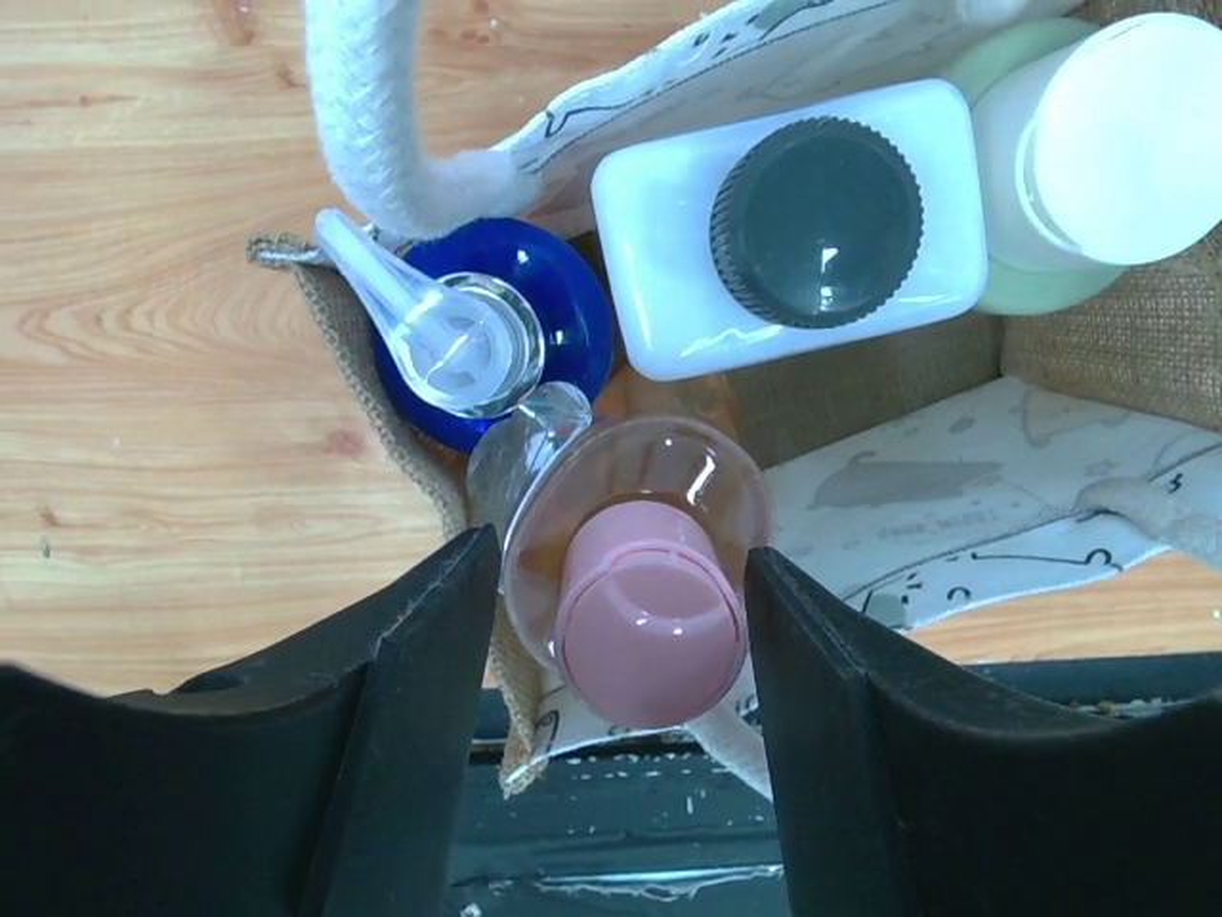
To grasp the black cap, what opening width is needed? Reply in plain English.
For the black cap, the width is 3.5 cm.
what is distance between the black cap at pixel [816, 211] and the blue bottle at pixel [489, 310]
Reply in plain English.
The direct distance between the black cap at pixel [816, 211] and the blue bottle at pixel [489, 310] works out to 5.8 cm.
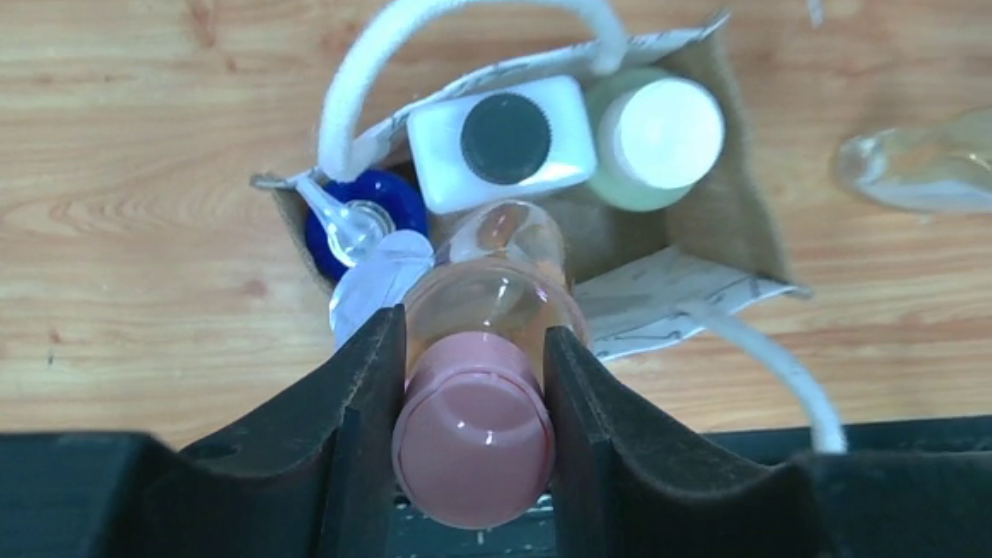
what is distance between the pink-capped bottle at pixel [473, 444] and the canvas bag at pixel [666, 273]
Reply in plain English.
The direct distance between the pink-capped bottle at pixel [473, 444] and the canvas bag at pixel [666, 273] works out to 29.6 cm.
